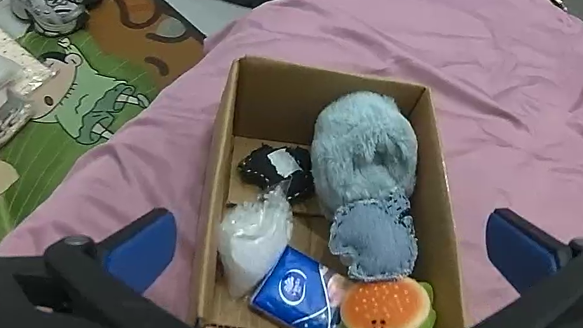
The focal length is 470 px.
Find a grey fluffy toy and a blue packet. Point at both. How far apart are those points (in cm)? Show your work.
Grey fluffy toy: at (364, 142), depth: about 32.4 cm
Blue packet: at (301, 294), depth: about 30.3 cm
Difference in the image plane: about 11.2 cm
Depth difference = 32.4 - 30.3 = 2.1 cm
Total distance = sqrt(difference in the image plane^2 + depth difference^2) = sqrt(11.2^2 + 2.1^2) = 11.4 cm
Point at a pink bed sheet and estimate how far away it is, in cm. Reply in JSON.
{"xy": [559, 130], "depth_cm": 51.3}
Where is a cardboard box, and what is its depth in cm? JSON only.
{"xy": [273, 102], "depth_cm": 37.7}
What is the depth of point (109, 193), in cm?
33.0
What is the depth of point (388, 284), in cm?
29.0
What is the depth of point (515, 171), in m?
0.449
